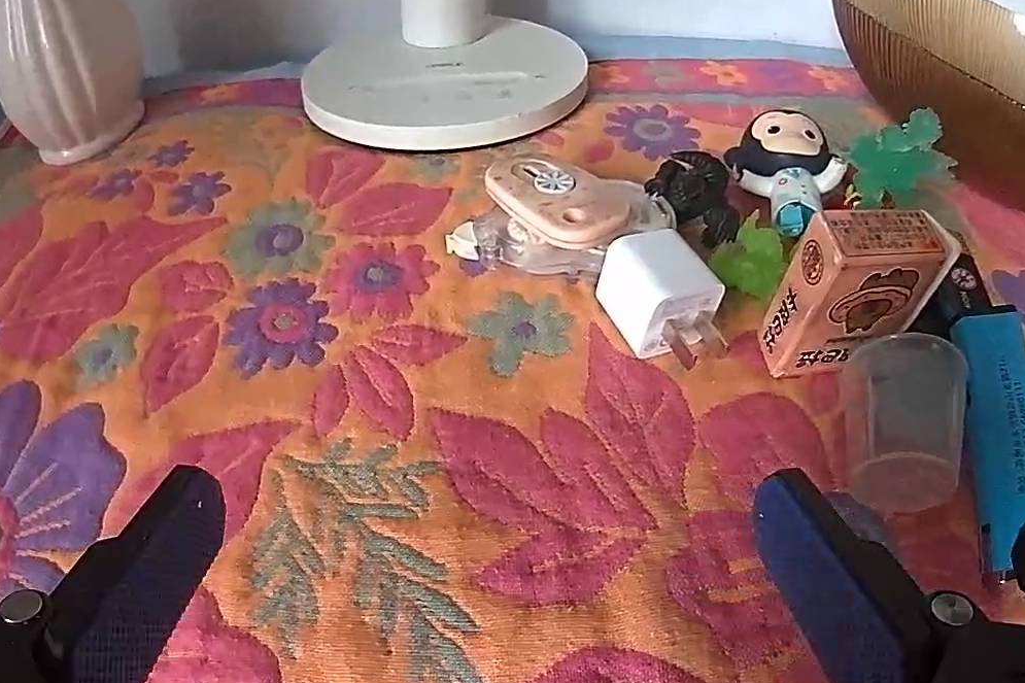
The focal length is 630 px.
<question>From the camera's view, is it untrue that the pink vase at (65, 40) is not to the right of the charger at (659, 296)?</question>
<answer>no</answer>
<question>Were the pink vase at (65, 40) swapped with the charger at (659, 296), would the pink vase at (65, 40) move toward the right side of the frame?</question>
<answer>yes</answer>
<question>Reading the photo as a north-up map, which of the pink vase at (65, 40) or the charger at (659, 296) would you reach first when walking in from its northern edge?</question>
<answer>the pink vase</answer>
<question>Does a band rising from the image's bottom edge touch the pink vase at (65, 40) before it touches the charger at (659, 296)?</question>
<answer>no</answer>
